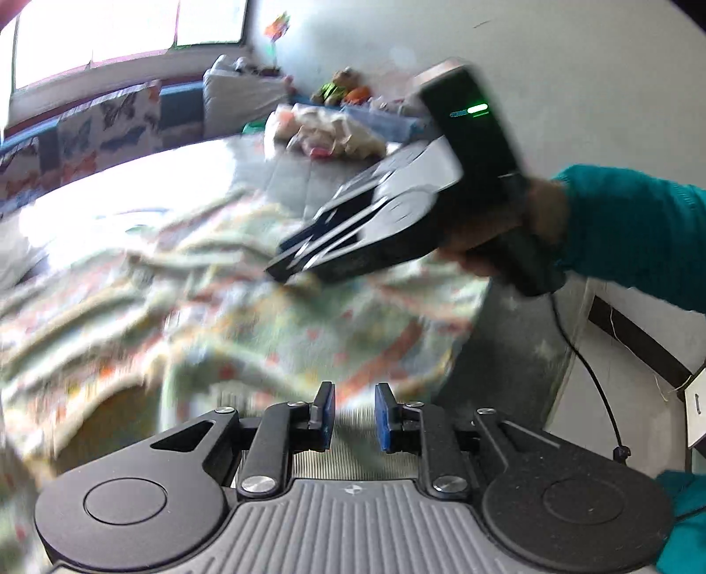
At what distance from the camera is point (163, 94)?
1.311m

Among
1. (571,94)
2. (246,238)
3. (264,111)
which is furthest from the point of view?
(264,111)

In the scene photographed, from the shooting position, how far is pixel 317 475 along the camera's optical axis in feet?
0.461

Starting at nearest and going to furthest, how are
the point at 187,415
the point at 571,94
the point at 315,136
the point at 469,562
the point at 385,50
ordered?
1. the point at 469,562
2. the point at 187,415
3. the point at 315,136
4. the point at 571,94
5. the point at 385,50

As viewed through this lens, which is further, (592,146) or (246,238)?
(592,146)

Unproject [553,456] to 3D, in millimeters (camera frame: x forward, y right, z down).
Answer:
(63, 47, 35)

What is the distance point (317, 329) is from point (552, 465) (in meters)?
0.175

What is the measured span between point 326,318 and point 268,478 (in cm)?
16.7

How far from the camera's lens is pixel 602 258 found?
187 millimetres

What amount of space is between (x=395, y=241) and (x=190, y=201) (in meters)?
0.302

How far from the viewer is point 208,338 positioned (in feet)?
0.626

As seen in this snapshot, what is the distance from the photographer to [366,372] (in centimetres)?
19.6

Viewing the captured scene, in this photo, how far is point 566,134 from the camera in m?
1.143

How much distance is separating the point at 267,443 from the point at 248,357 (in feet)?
0.386

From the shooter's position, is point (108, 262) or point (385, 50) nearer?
point (108, 262)

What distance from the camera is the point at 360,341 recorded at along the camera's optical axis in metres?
0.215

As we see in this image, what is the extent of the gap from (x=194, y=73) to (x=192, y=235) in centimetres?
236.9

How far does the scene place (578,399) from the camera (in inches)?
46.00

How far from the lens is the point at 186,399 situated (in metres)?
0.150

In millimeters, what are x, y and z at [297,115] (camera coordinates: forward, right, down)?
(551, -114, -382)

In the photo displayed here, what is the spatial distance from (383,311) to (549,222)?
0.438 ft

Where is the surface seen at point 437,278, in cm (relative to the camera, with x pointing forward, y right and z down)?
(27.8, 7.0, -2.8)

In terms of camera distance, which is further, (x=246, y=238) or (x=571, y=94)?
(x=571, y=94)
